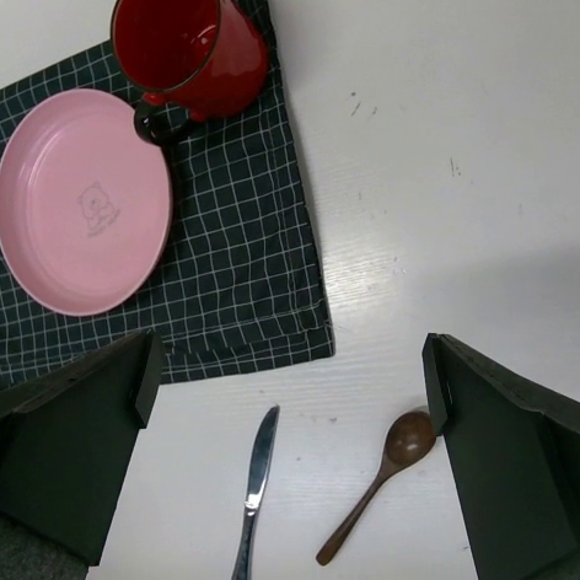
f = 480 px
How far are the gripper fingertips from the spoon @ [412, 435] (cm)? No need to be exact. Roughly 23 centimetres
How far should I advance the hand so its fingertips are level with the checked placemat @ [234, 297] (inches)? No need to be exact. Roughly 7 inches
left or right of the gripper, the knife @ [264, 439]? Left
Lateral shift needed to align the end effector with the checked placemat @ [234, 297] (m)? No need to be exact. Left: 0.06 metres
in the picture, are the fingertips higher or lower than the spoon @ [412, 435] Higher
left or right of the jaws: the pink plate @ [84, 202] Left
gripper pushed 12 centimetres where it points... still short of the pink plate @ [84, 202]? Yes
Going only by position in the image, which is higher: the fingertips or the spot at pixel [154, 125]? The spot at pixel [154, 125]
